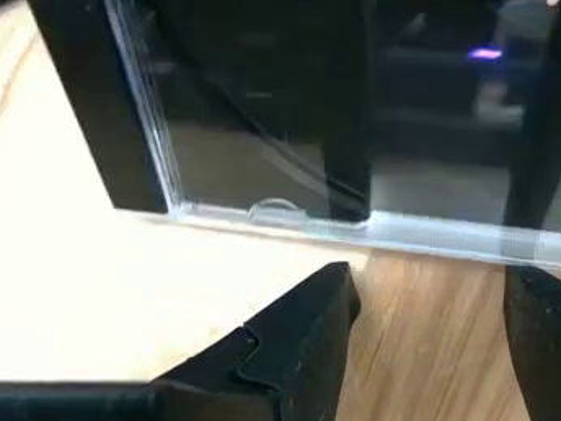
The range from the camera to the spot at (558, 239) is 91 millimeters.
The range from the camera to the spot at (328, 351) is 85 millimeters.
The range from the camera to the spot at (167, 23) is 80 millimeters.
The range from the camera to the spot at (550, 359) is 76 millimeters.
